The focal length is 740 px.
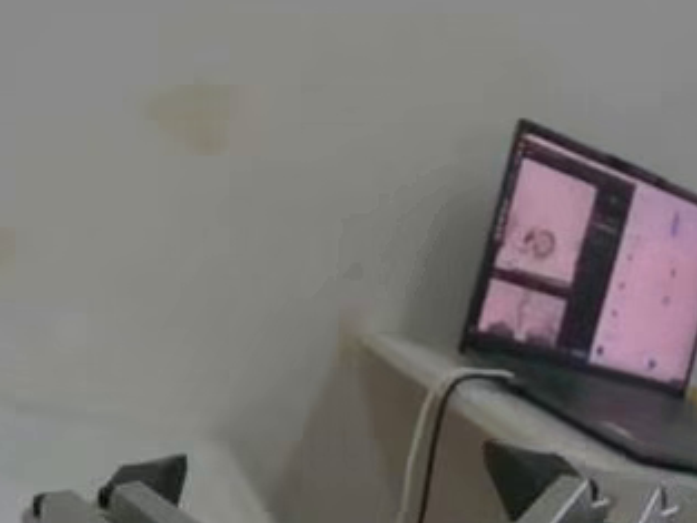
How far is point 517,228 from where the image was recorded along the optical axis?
31.26 inches

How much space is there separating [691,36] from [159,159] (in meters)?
0.68

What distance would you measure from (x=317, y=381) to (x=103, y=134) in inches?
13.64

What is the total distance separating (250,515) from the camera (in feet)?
2.04

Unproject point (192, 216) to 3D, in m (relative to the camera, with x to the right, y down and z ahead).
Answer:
(-0.158, -0.045, 0.739)

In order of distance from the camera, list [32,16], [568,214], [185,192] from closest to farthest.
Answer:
[32,16] < [185,192] < [568,214]

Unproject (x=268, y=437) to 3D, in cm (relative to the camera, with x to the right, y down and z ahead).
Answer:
(-8.9, 19.4, 80.6)

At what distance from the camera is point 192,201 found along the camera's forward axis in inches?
29.02

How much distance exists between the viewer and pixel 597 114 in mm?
916

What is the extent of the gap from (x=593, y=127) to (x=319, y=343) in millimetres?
426

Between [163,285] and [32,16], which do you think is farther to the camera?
[163,285]

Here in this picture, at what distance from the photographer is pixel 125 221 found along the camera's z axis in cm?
71.3

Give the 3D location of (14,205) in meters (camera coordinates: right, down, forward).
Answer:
(-0.310, -0.052, 0.669)

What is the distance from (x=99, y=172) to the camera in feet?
2.28

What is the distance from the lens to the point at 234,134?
0.74m

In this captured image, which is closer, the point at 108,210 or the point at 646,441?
the point at 646,441

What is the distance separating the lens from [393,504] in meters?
0.88

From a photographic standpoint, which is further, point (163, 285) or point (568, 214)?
point (568, 214)

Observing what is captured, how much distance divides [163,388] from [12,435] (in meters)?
0.17

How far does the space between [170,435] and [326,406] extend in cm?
18.0

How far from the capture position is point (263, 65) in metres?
0.75

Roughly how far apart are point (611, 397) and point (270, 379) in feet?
1.17

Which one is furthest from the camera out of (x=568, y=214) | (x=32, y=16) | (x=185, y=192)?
(x=568, y=214)
